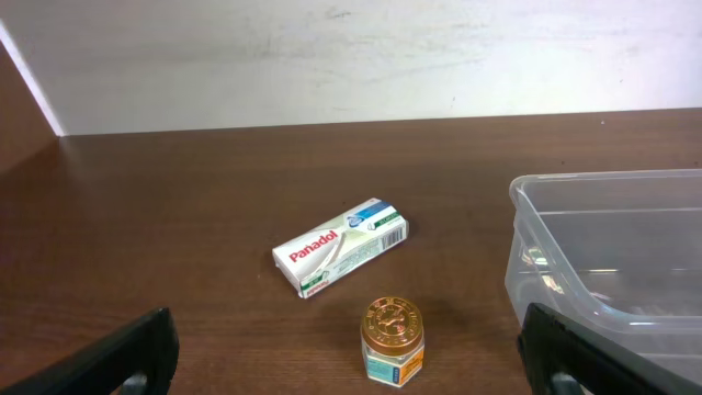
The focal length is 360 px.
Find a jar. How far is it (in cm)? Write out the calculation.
Pixel: (391, 323)
Opposite edges: (362, 342), (423, 342)
Size in pixels = 423 − 362 = 61 px
True size ≈ 3.8 cm
Depth = focal length × true size ÷ size in pixels = 360 × 3.8 ÷ 61 = 22.4 cm
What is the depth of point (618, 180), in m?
0.26
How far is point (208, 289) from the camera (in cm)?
32.5
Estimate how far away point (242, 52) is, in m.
0.56
